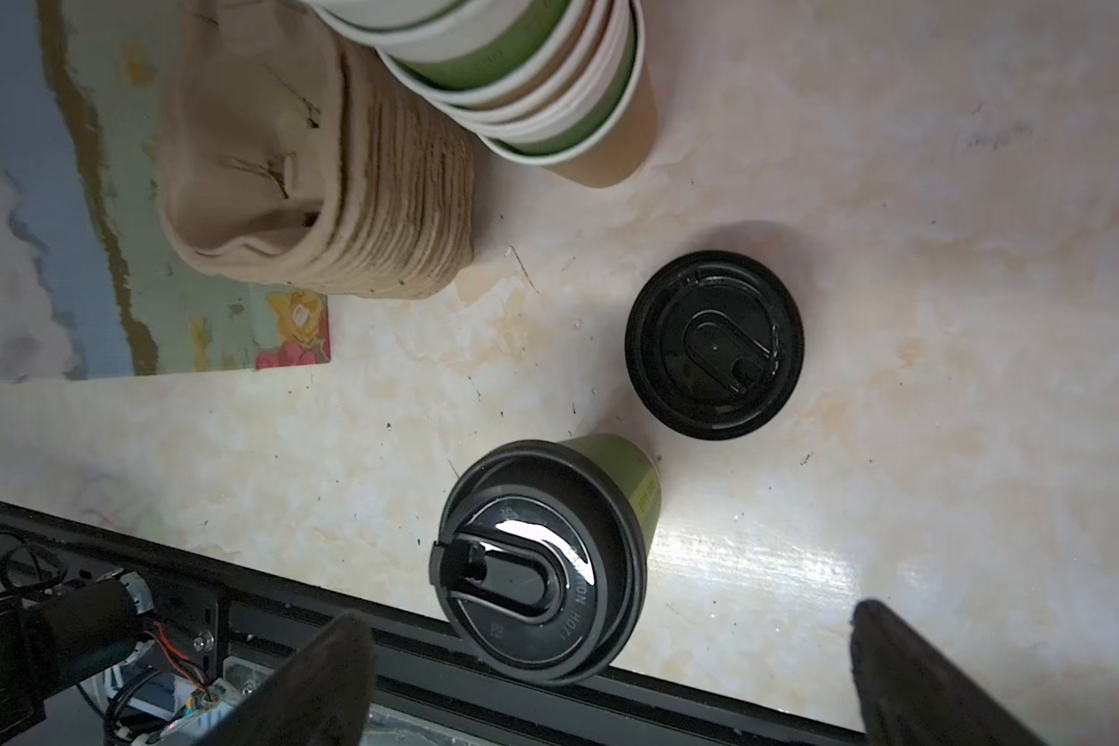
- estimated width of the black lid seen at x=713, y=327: 9.1 cm
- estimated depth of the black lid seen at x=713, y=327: 27.4 cm
